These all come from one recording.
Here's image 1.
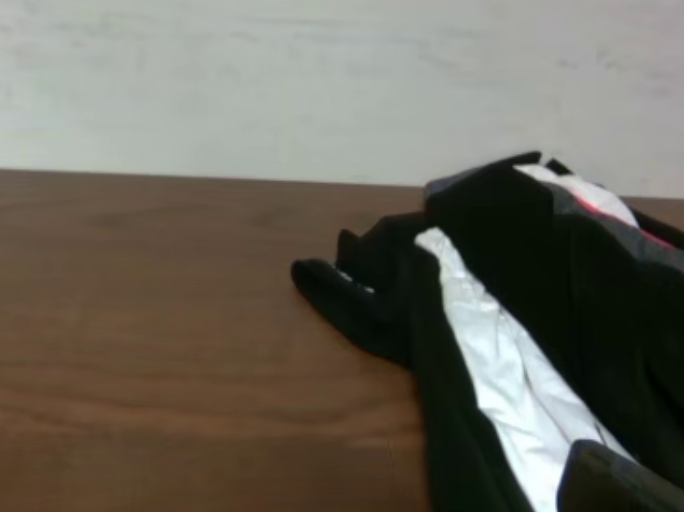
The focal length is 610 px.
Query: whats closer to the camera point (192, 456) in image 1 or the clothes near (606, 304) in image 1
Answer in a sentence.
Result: Of the clothes near (606, 304) in image 1 and point (192, 456) in image 1, the one nearer the lens is point (192, 456) in image 1.
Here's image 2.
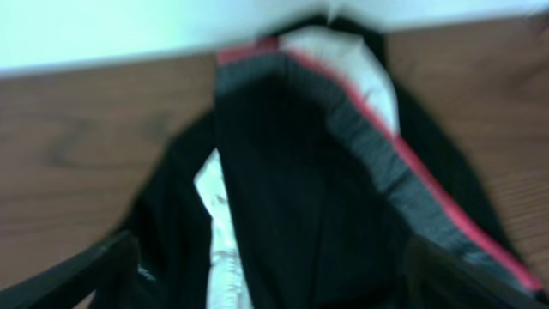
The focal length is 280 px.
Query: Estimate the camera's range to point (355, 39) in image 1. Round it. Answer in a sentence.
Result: The image puts point (355, 39) in image 1 at a depth of 56 cm.
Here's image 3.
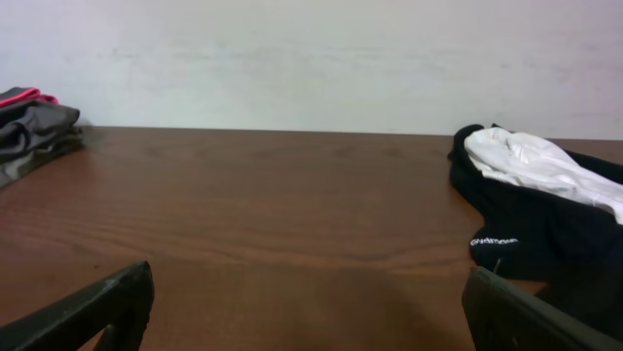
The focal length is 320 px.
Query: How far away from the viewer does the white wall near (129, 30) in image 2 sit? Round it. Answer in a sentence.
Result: Measured from the camera, the white wall near (129, 30) in image 2 is 25 cm away.
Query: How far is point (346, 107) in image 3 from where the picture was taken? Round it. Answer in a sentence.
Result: Along the camera's viewing axis, point (346, 107) in image 3 is 59 cm out.
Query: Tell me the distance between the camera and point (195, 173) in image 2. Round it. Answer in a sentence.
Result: Measured from the camera, point (195, 173) in image 2 is 24 cm away.
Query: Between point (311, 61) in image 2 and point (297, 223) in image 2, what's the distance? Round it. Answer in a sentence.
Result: The distance from point (311, 61) in image 2 to point (297, 223) in image 2 is 14 cm.
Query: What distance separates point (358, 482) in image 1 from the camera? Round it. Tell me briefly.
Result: Point (358, 482) in image 1 is at a depth of 30 cm.
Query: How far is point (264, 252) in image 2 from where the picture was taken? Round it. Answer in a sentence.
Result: Point (264, 252) in image 2 has a depth from the camera of 22 cm.
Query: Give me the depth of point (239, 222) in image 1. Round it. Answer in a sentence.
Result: The camera sees point (239, 222) in image 1 at a depth of 52 cm.
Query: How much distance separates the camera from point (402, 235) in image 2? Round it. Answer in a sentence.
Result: Relative to the camera, point (402, 235) in image 2 sits at a depth of 23 cm.
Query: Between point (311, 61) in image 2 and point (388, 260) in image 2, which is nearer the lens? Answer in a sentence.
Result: Of point (388, 260) in image 2 and point (311, 61) in image 2, the one in front from the camera's view is point (388, 260) in image 2.
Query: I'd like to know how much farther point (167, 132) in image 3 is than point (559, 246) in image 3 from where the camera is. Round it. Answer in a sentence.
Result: From the viewpoint, point (167, 132) in image 3 is farther than point (559, 246) in image 3 by approximately 31 cm.
